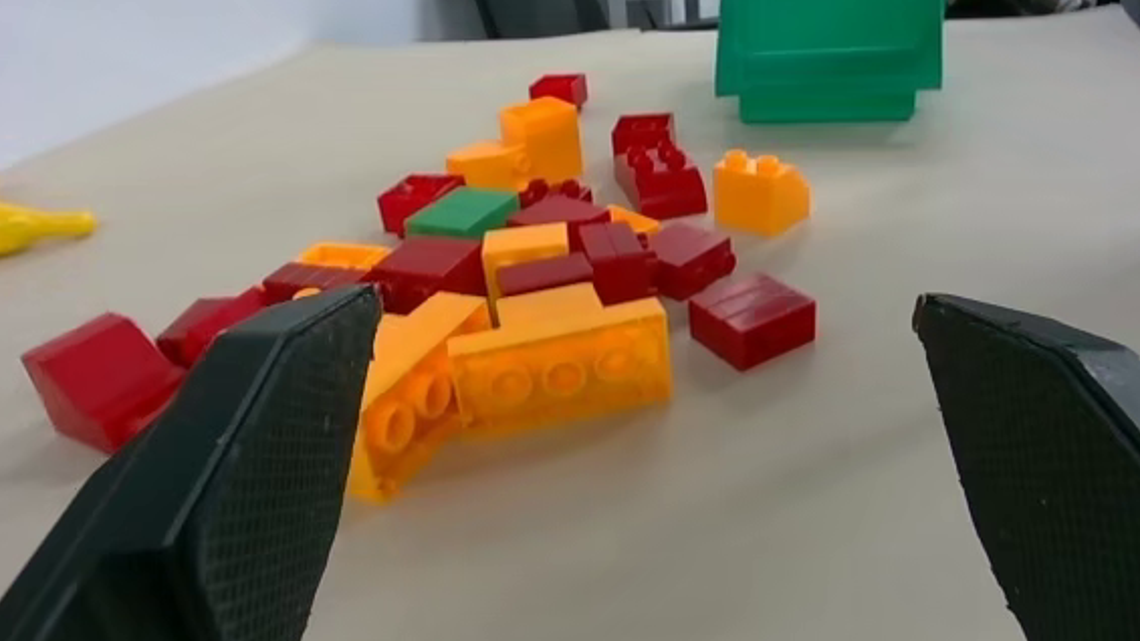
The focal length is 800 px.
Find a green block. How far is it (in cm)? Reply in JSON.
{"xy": [469, 212], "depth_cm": 32.8}
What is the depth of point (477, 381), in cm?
21.9
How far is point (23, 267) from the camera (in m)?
0.407
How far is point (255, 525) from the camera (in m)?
0.066
